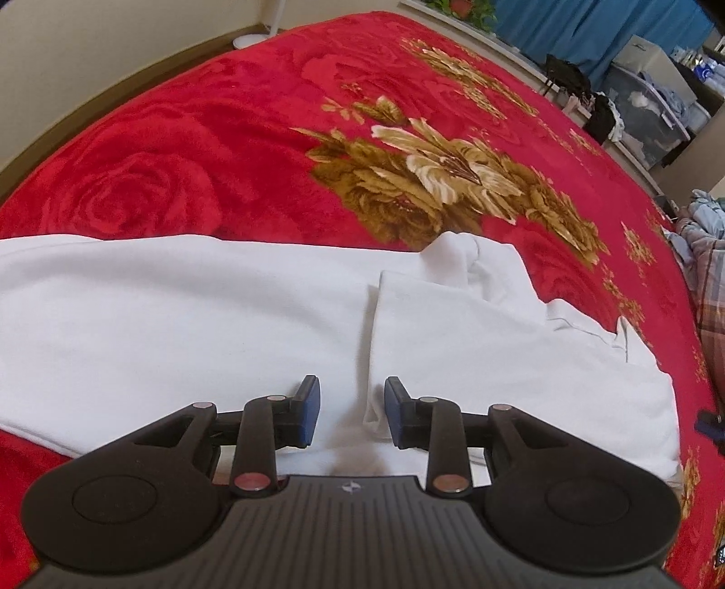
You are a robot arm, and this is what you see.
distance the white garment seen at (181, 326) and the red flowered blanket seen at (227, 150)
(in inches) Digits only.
6.6
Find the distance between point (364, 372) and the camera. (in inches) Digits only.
6.9
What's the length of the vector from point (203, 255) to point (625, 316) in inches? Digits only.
20.8
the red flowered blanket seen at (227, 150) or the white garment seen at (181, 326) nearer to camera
white garment
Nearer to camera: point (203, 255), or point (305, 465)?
point (305, 465)
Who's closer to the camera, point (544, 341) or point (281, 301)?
point (281, 301)
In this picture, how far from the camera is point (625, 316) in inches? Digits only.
14.9
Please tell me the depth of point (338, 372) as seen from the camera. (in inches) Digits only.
6.8
